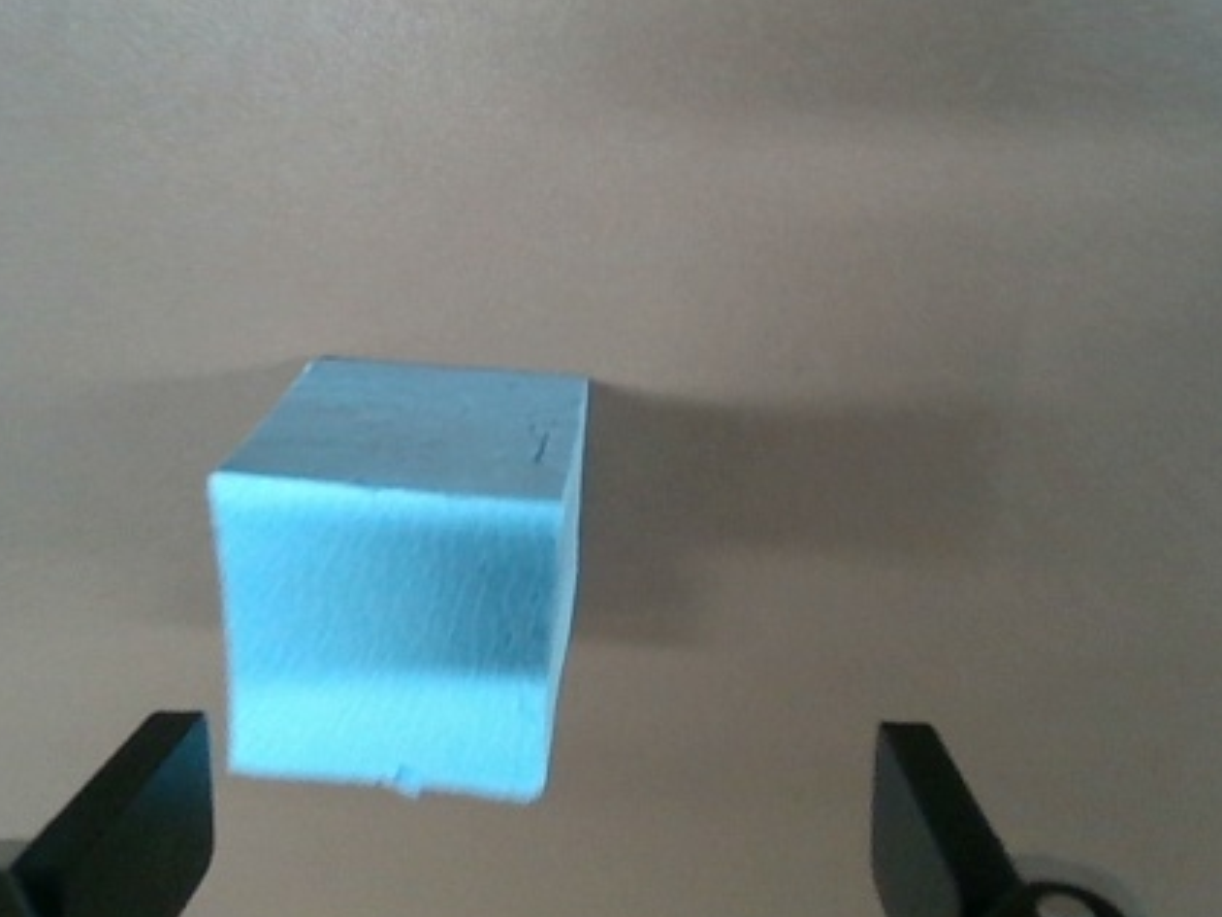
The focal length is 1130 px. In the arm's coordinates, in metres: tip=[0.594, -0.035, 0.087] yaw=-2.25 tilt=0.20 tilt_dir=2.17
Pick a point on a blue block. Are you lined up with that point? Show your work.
Blue block: pixel (394, 516)
Where the gripper would land: (561, 690)
Gap right in the image ≈ -0.024 m
Gap up in the image ≈ 0.033 m
Image right, in the arm's axes = (cos(yaw), sin(yaw)) = (cos(-2.25), sin(-2.25)) = (-0.628, -0.778)
Image up, in the arm's axes = (-sin(yaw), cos(yaw)) = (0.778, -0.628)
Move = gap right × image right + gap up × image up = -0.024 × (-0.628, -0.778) + 0.033 × (0.778, -0.628) = (0.041, -0.002) m
Goal = tip + move = (0.594, -0.035) + (0.041, -0.002) = (0.635, -0.037) m
Distance to move = √(0.041² + (-0.002)²) = 0.041 m
Lined up (within 0.02 m)? 0.041 ≥ 0.02, so no
